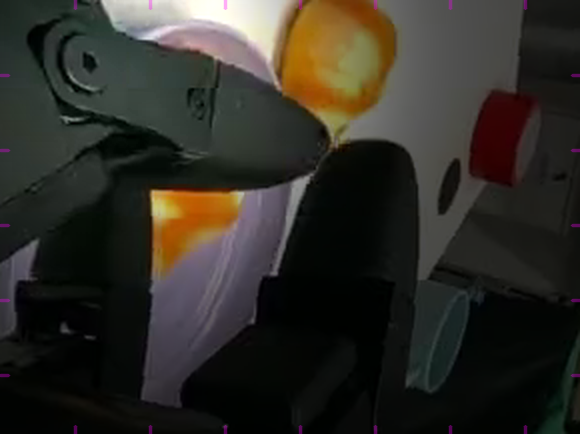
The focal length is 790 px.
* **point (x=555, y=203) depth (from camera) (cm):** 227.7
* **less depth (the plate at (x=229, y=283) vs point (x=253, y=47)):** point (x=253, y=47)
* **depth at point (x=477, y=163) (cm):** 82.2
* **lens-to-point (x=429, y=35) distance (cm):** 62.9
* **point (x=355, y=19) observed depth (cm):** 44.5
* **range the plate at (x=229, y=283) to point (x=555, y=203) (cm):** 201.7
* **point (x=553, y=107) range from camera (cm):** 216.5
